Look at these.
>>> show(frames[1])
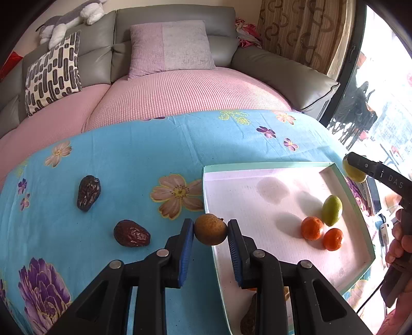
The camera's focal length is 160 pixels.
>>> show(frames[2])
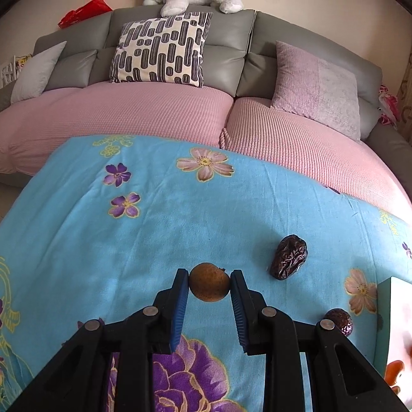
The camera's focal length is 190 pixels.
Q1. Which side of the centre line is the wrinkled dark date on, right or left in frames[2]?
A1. right

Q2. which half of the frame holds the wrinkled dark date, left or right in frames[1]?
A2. left

